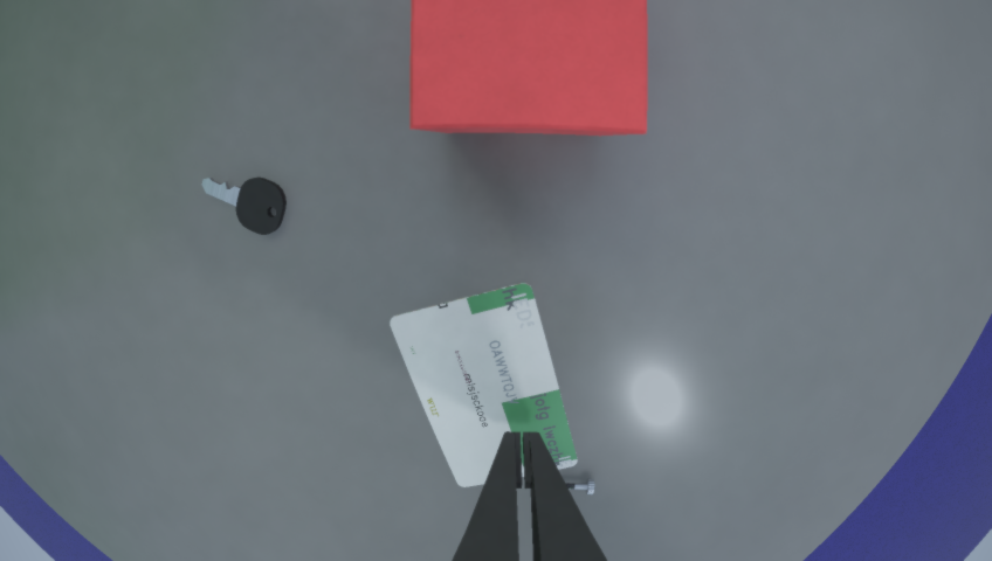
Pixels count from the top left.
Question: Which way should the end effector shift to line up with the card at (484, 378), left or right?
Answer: Left

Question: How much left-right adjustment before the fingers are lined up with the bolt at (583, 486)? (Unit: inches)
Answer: Right: 1.1 inches

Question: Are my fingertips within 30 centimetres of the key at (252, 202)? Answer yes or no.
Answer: Yes

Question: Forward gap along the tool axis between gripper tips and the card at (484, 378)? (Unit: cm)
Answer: 0.7 centimetres

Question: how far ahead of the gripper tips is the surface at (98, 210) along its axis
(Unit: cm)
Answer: 1.6 centimetres

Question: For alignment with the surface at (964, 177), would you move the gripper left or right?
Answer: Right

